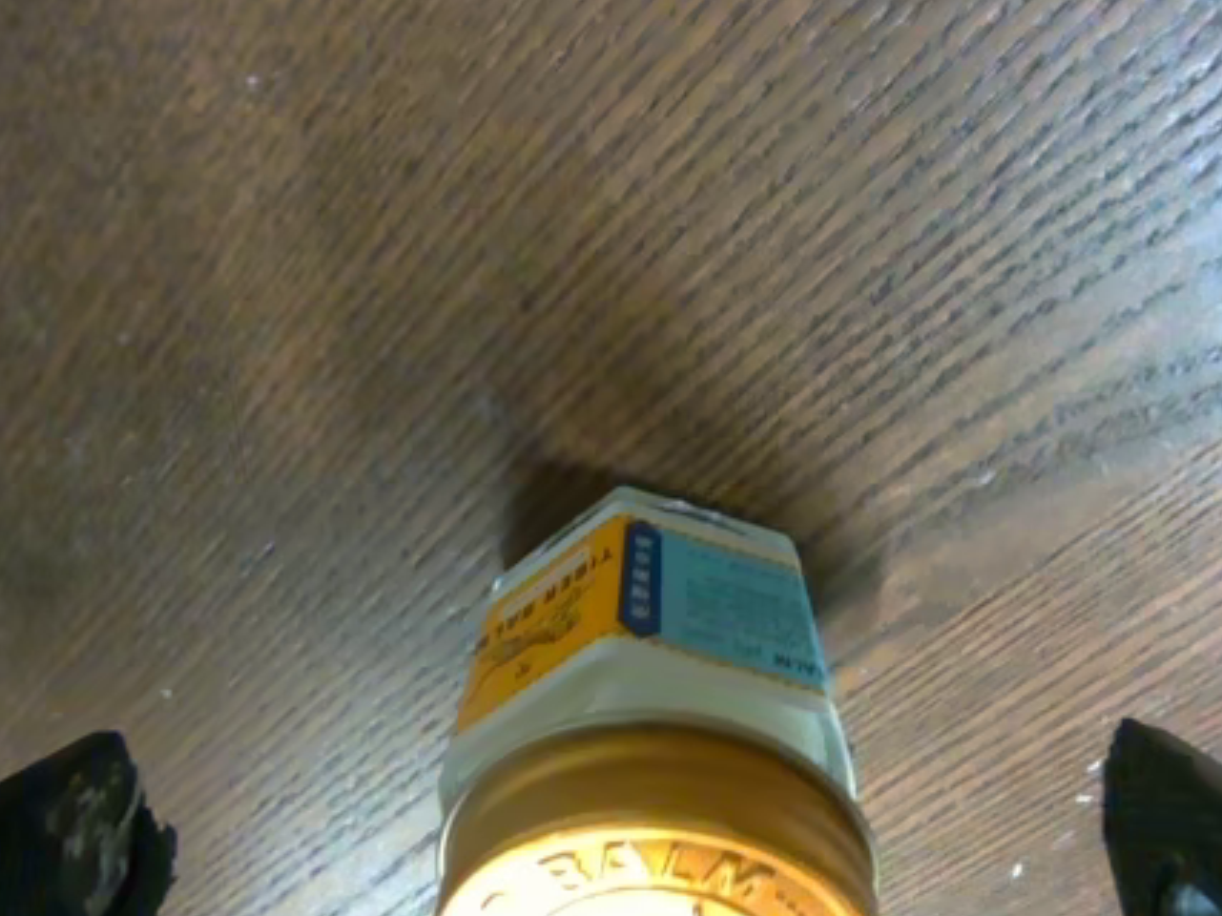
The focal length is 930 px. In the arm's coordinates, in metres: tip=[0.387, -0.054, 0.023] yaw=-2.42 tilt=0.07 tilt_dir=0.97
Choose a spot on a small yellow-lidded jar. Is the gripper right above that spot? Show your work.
Small yellow-lidded jar: pixel (656, 834)
Going straight down, the gripper lands at: (603, 607)
Offset right in the image ≈ 0.008 m
Offset up in the image ≈ 0.015 m (measured in the arm's xy plane; from this camera angle, the point appears below the landing spot)
Image right, in the arm's axes = (cos(yaw), sin(yaw)) = (cos(-2.42), sin(-2.42)) = (-0.751, -0.661)
Image up, in the arm's axes = (-sin(yaw), cos(yaw)) = (0.661, -0.751)
Move = offset right · image right + offset up · image up = 0.008 · (-0.751, -0.661) + 0.015 · (0.661, -0.751) = (0.004, -0.017) m
Target = tip + move = (0.387, -0.054) + (0.004, -0.017) = (0.391, -0.071) m
Distance to move = √(0.004² + (-0.017)²) = 0.017 m
Lined up (within 0.02 m)? 0.017 < 0.02, so yes
